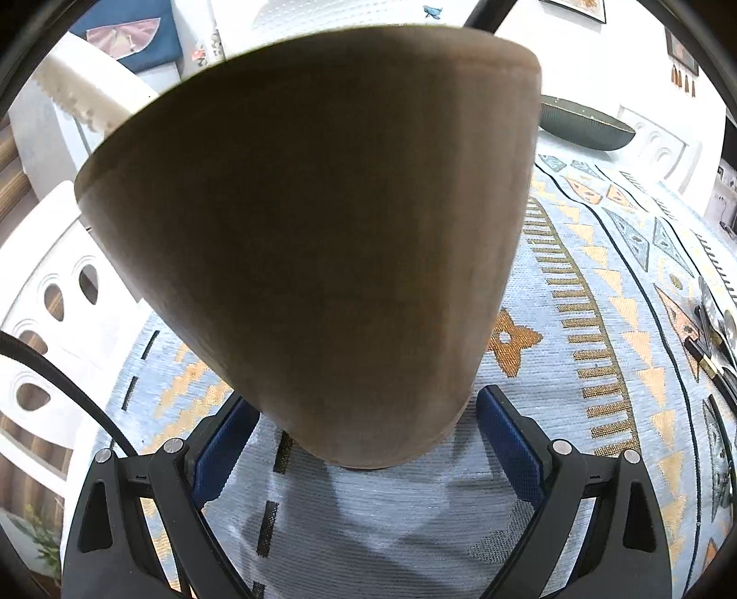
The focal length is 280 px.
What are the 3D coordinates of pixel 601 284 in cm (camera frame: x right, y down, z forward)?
(17.9, -2.5, 16.2)

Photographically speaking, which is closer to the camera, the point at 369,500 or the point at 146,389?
the point at 369,500

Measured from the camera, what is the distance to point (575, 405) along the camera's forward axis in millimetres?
112

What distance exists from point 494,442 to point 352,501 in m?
0.066

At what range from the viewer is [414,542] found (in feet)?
0.291

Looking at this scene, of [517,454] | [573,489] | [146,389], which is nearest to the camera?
[573,489]

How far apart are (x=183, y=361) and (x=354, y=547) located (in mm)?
177

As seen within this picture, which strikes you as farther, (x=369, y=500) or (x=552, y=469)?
(x=369, y=500)

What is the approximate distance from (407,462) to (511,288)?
13.1 centimetres

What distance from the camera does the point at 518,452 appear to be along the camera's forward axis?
80mm

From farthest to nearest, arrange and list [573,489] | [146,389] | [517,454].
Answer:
[146,389] → [517,454] → [573,489]

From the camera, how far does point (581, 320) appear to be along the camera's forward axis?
0.146 metres

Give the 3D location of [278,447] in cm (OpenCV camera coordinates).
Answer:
(-4.5, 6.6, 13.0)

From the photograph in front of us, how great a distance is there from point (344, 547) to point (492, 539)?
2.43 inches

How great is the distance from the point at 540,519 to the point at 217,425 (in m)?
0.105

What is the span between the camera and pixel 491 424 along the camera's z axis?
0.345ft

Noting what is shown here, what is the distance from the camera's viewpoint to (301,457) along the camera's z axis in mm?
125

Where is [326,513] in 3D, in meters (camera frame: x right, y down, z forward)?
(-0.018, 0.087, 0.104)

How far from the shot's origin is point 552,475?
0.062m

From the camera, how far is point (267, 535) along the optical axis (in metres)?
0.098

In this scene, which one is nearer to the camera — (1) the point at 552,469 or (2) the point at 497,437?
(1) the point at 552,469

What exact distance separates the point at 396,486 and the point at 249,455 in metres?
0.077

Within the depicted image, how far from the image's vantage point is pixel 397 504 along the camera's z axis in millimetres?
103
